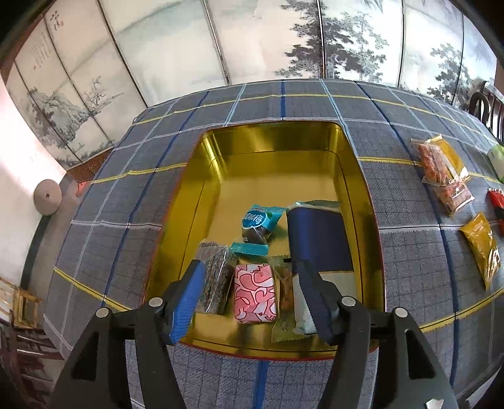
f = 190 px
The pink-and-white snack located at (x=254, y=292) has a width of 3.2 cm.
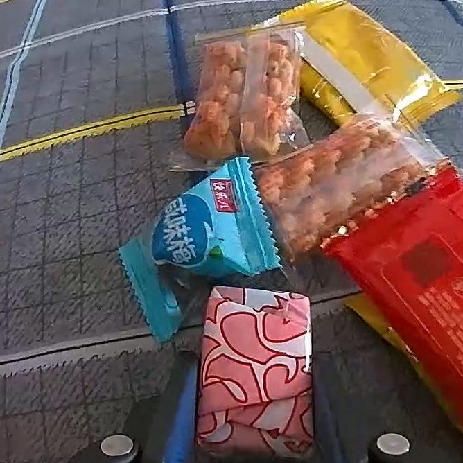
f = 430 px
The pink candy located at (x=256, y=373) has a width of 2.9 cm.
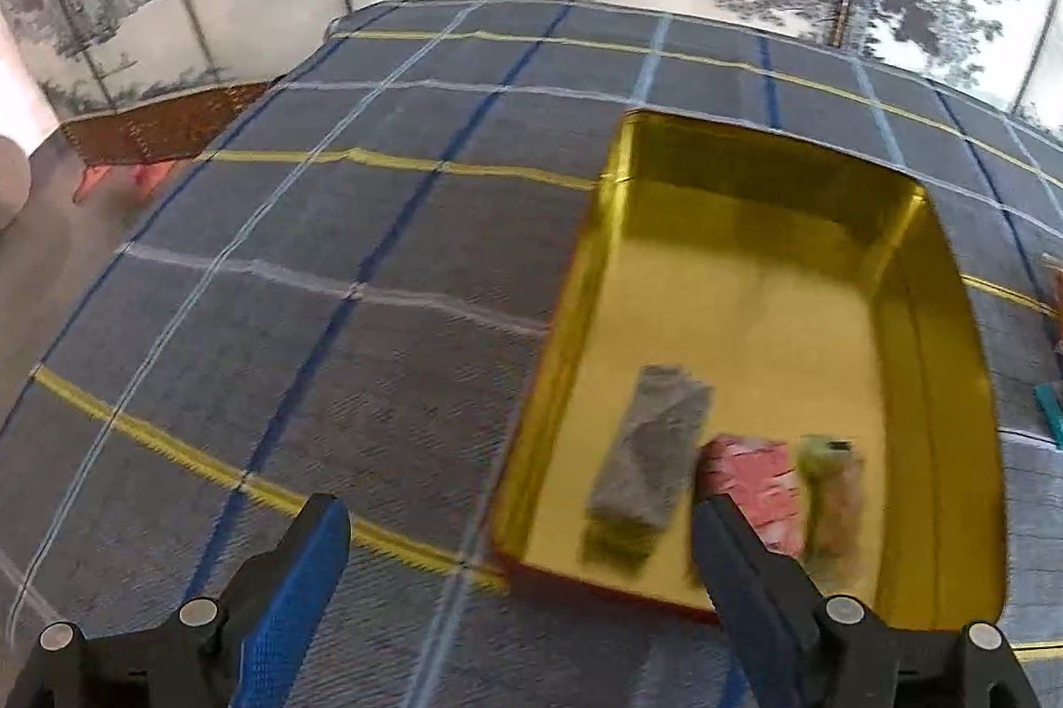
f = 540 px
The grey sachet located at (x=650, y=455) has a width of 2.6 cm.
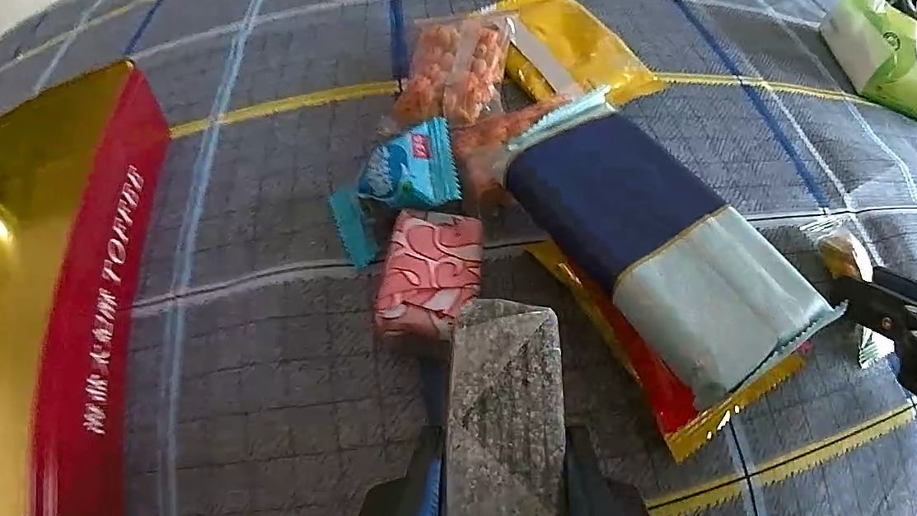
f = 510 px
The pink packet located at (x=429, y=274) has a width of 3.3 cm.
